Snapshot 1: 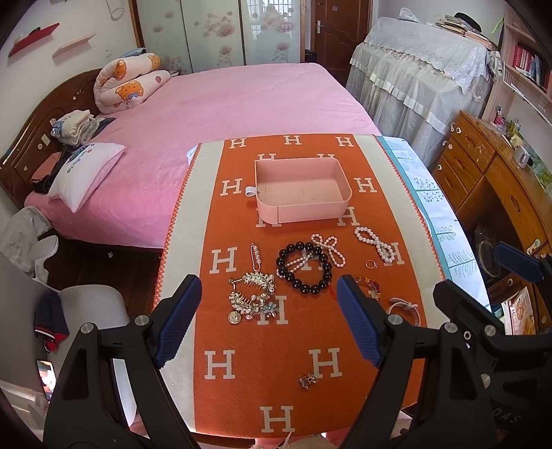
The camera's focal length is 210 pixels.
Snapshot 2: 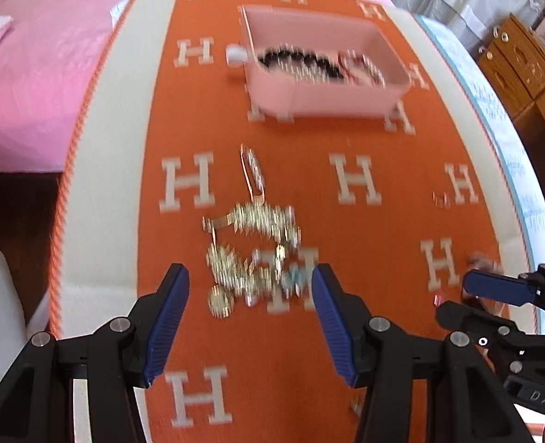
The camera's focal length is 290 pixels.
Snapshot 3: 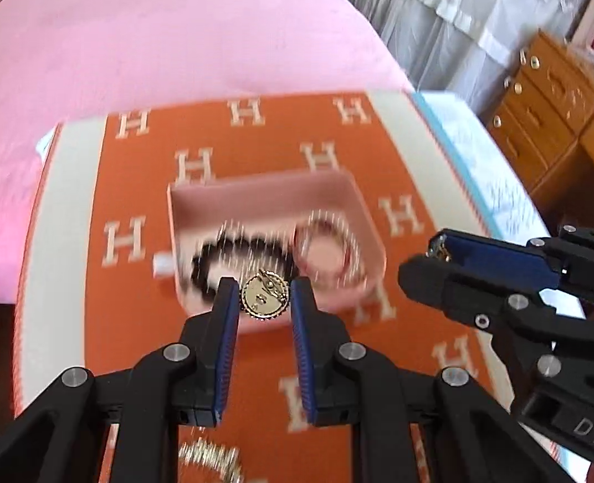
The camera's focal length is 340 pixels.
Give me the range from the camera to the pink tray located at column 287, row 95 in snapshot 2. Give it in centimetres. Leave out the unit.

23.9

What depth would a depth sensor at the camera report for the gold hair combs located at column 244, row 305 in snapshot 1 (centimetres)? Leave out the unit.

29.9

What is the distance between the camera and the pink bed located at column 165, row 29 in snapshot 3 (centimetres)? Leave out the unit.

72.1

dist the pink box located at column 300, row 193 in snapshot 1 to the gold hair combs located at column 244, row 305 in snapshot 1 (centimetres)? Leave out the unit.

24.6

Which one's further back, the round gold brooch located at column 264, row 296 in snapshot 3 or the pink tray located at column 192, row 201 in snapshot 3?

pink tray

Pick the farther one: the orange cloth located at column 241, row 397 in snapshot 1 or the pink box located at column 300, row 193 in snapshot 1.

pink box

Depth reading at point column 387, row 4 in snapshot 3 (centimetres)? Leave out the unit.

135.2

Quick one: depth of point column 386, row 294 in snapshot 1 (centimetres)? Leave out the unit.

29.3

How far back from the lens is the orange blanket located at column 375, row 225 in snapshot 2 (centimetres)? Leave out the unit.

24.2

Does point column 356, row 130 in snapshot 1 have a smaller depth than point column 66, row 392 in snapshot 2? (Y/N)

N

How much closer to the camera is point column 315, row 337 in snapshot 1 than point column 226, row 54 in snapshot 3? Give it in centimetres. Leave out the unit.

41.8

